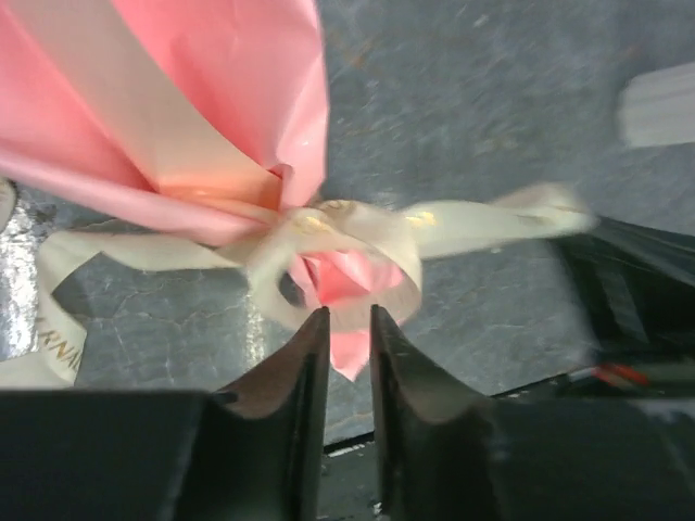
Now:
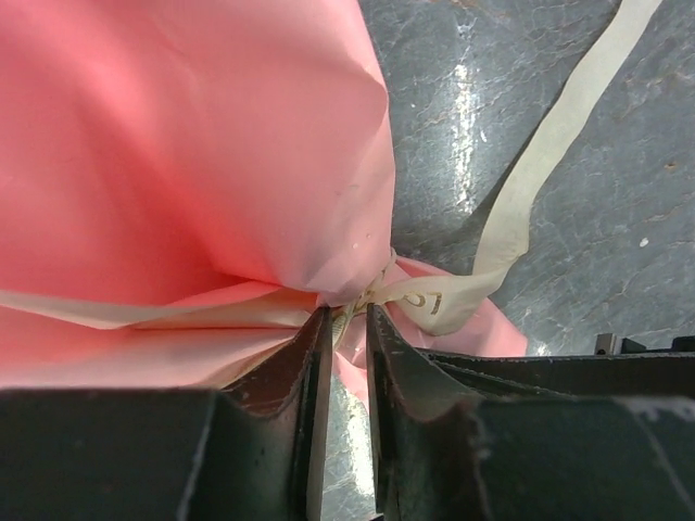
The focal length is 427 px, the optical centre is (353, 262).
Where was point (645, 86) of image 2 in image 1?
[483, 142]
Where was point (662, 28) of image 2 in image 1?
[489, 111]
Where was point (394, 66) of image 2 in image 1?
[331, 96]
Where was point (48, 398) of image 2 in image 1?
on the gripper
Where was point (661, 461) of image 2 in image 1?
on the gripper
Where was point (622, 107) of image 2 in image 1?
[471, 152]
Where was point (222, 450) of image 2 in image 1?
on the gripper
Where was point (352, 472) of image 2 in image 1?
hidden
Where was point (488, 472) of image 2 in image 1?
on the gripper
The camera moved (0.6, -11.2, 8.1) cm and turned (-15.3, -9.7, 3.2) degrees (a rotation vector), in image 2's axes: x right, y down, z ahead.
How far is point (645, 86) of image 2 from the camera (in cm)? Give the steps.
Same point in image 1: (483, 142)
Lens distortion: small
Without the rotation = (483, 142) rotated by (15.3, 9.7, -3.2) degrees = (579, -21)
Parallax in y = -21 − 86 = -107 px
Pixels from centre = -21 − 262 = -283 px
Depth = (focal length × move down − pixels from centre × move ahead) / parallax = (427 × (-11.2) − (-283) × 8.1) / (-107) = (-4782.4 − (-2292.3)) / (-107) = -2490.1 / (-107) = 23.3 cm
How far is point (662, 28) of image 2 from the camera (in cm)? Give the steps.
Same point in image 1: (489, 111)
Lens distortion: small
Without the rotation = (489, 111) rotated by (15.3, 9.7, -3.2) degrees = (589, -66)
Parallax in y = -66 − 28 = -94 px
Pixels from centre = -66 − 262 = -328 px
Depth = (focal length × move down − pixels from centre × move ahead) / parallax = (427 × (-11.2) − (-328) × 8.1) / (-94) = (-4782.4 − (-2656.8)) / (-94) = -2125.6 / (-94) = 22.6 cm
